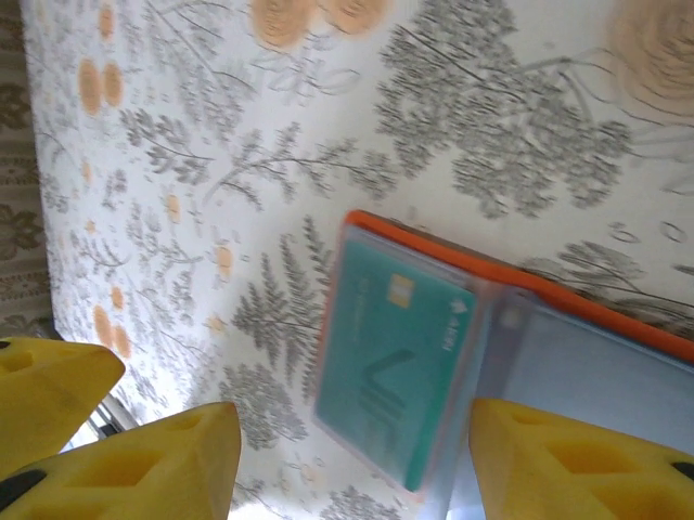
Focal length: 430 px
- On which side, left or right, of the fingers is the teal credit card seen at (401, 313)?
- Right
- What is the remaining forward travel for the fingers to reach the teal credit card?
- 6 centimeters
